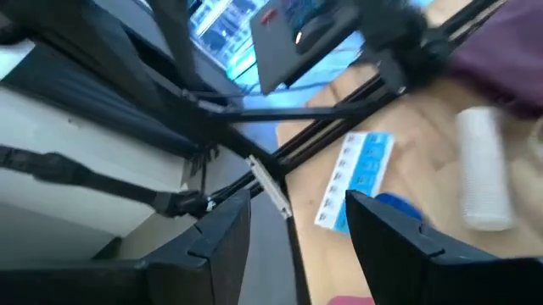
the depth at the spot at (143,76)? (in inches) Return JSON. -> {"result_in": 6.3}
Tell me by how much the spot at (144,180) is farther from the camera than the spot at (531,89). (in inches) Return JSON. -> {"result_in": 107.4}
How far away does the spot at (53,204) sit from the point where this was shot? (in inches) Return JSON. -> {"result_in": 119.9}
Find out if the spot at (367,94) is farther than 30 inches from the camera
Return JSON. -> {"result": false}
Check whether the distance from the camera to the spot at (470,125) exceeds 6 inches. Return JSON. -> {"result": true}
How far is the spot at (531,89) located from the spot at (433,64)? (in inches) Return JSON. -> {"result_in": 7.1}
